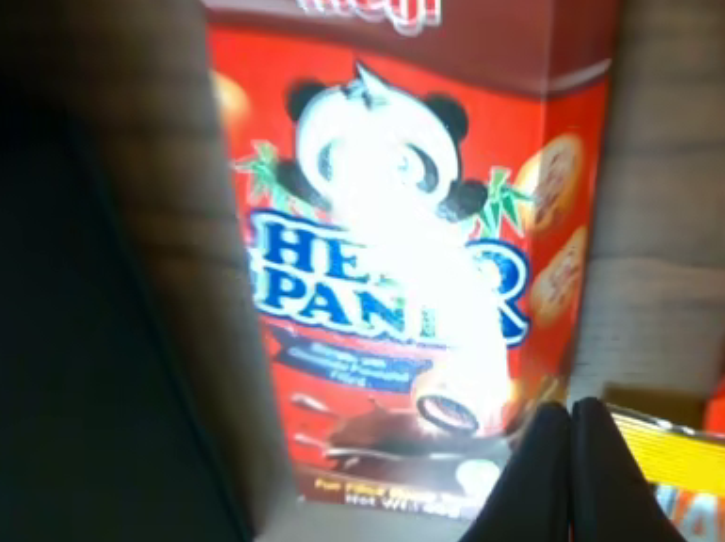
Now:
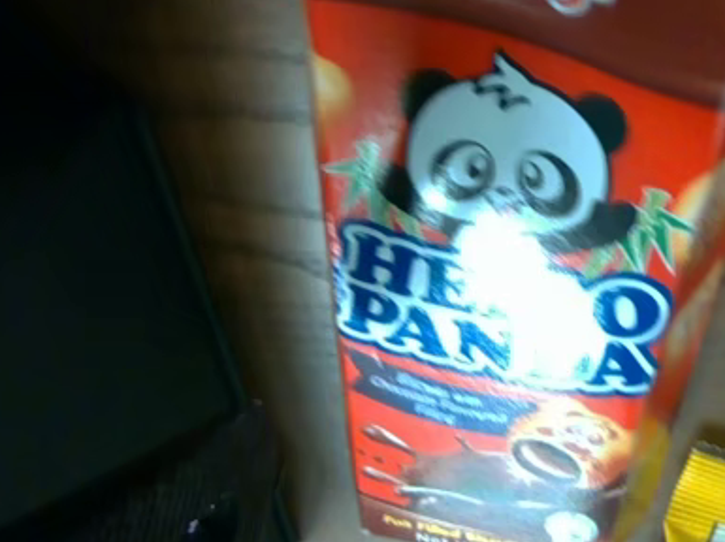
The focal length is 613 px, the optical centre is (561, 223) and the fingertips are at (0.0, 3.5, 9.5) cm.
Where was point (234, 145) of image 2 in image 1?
[166, 159]
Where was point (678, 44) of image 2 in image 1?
[498, 50]
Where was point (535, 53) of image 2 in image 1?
[388, 64]
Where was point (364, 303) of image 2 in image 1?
[276, 282]
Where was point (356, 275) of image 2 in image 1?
[268, 258]
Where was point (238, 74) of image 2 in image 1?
[163, 95]
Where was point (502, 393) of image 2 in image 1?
[401, 353]
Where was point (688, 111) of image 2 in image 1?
[515, 104]
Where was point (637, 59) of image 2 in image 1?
[468, 64]
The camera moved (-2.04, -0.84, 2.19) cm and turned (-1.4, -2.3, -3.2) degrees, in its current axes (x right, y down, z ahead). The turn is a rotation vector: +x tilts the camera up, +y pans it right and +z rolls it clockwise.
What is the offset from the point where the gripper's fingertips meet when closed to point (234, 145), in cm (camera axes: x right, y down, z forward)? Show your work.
Match in image 1: (166, 159)
Lens distortion: small
Corrected for the turn = (166, 159) rotated by (1.4, 2.3, 3.2) degrees = (203, 125)
Disparity in x = 203 - 234 = -31 px
Pixels from centre = 203 - 561 = -358 px
Depth = (focal length · move right - pixels from centre · move ahead) / disparity = (613 · (-2.04) - (-358) · 2.19) / (-31) = (-1250.52 - (-784.02)) / (-31) = -466.5 / (-31) = 15.0 cm
Right of the camera = (x - centre x) · depth / focal length = (234 - 561) · 15.0 / 613 = -8.0 cm
Down from the camera = (y - centre y) · depth / focal length = (145 - 223) · 15.0 / 613 = -1.9 cm
Offset = (right, down, depth) - fingertips = (-8.0, -1.9, 15.0) - (0.0, 3.5, 9.5) = (-8.0, -5.4, 5.5) cm
Is that point where the fingertips would close? no
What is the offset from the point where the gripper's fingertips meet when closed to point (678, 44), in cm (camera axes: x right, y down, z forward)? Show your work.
Match in image 1: (498, 50)
Lens distortion: small
Corrected for the turn = (498, 50) rotated by (1.4, 2.3, 3.2) degrees = (533, 32)
Disparity in x = 533 - 678 = -145 px
Pixels from centre = 533 - 561 = -28 px
Depth = (focal length · move right - pixels from centre · move ahead) / disparity = (613 · (-2.04) - (-28) · 2.19) / (-145) = (-1250.52 - (-61.32)) / (-145) = -1189.2 / (-145) = 8.2 cm
Right of the camera = (x - centre x) · depth / focal length = (678 - 561) · 8.2 / 613 = 1.6 cm
Down from the camera = (y - centre y) · depth / focal length = (44 - 223) · 8.2 / 613 = -2.4 cm
Offset = (right, down, depth) - fingertips = (1.6, -2.4, 8.2) - (0.0, 3.5, 9.5) = (1.6, -5.9, -1.3) cm
Is that point where the fingertips would close? no
